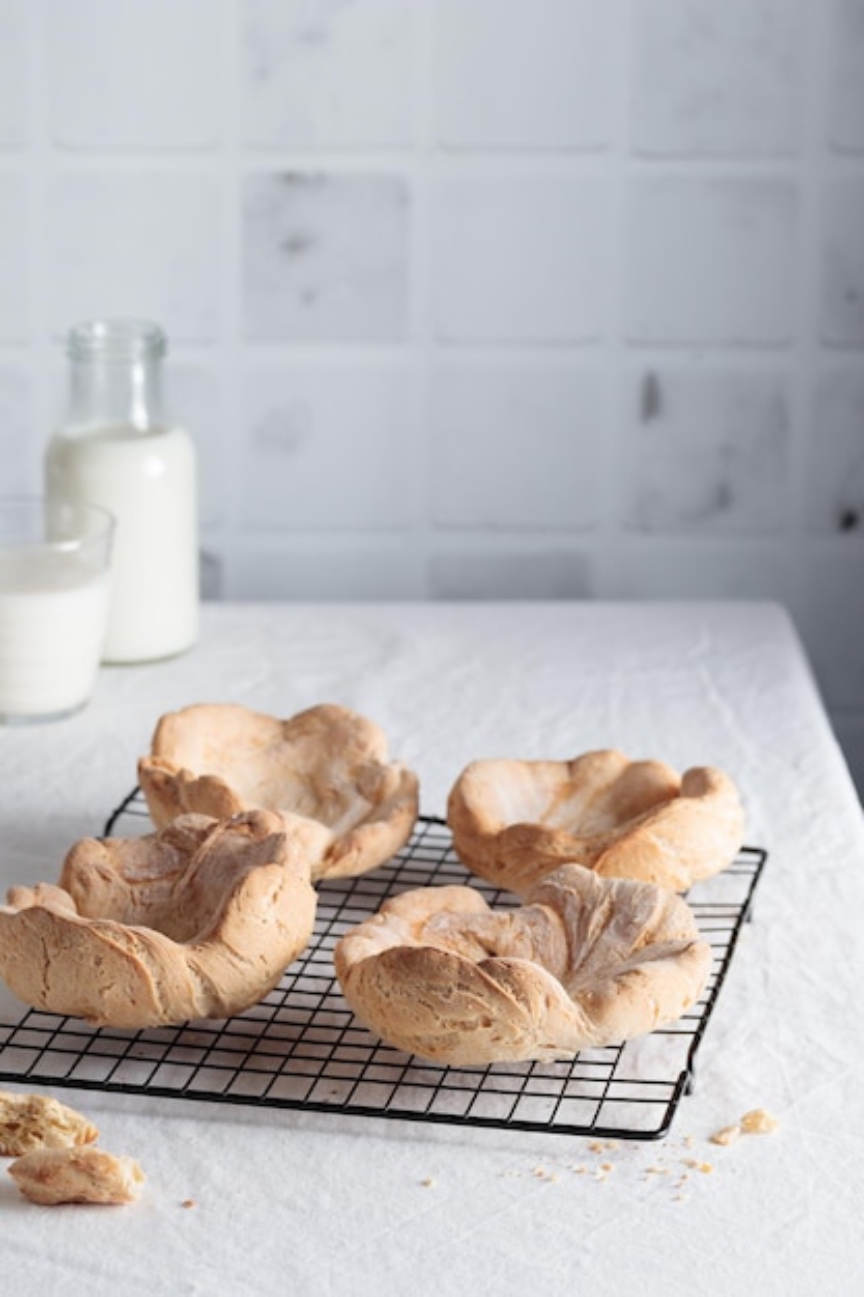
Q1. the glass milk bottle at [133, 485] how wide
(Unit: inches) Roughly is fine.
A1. About 3 inches.

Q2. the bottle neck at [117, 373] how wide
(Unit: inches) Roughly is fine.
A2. About 2 inches.

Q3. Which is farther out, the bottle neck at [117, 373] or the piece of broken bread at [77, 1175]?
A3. The bottle neck.

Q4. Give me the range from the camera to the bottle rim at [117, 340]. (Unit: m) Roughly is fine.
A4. About 1.61 metres.

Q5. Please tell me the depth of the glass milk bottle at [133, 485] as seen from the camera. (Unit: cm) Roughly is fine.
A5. About 162 centimetres.

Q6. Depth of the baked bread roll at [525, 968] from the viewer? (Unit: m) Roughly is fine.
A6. About 1.19 metres.

